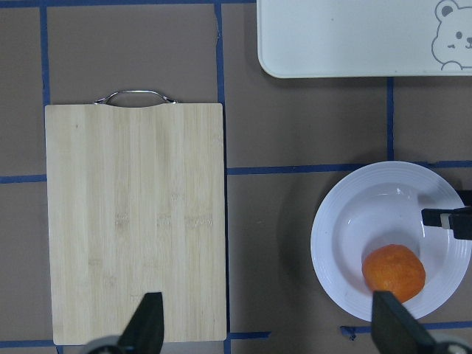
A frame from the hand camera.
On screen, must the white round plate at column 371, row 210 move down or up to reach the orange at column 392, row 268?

Down.

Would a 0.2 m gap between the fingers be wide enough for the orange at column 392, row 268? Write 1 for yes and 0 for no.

1

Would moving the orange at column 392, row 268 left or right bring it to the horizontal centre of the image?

Left.

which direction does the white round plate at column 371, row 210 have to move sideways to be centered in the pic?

Left.

